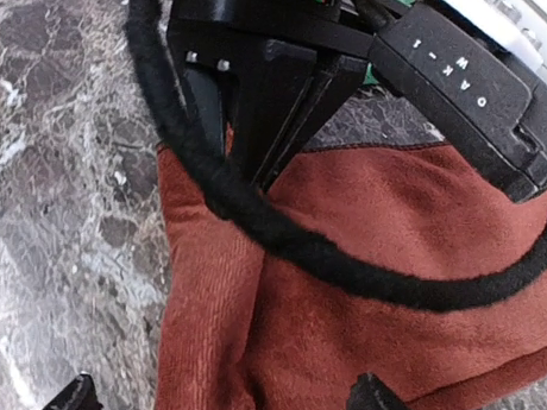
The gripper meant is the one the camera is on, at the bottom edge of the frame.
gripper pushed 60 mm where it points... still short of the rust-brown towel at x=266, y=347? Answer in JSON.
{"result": false}
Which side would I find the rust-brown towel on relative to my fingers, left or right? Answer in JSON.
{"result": "right"}
